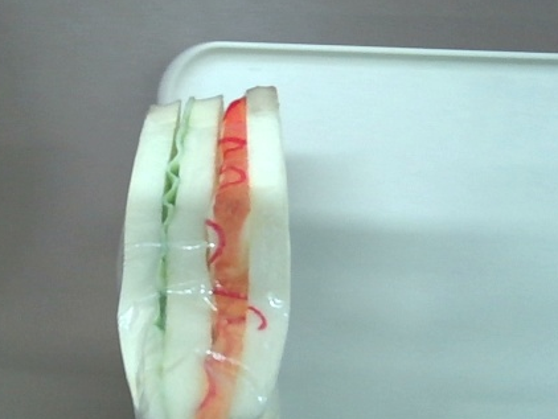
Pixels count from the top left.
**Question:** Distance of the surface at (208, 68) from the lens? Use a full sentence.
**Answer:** Measured from the camera, the surface at (208, 68) is 0.308 m away.

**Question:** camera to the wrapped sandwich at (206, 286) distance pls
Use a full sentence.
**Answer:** Relative to the camera, the wrapped sandwich at (206, 286) sits at a depth of 0.133 m.

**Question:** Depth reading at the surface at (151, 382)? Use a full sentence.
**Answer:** In camera coordinates, the surface at (151, 382) has a depth of 0.120 m.

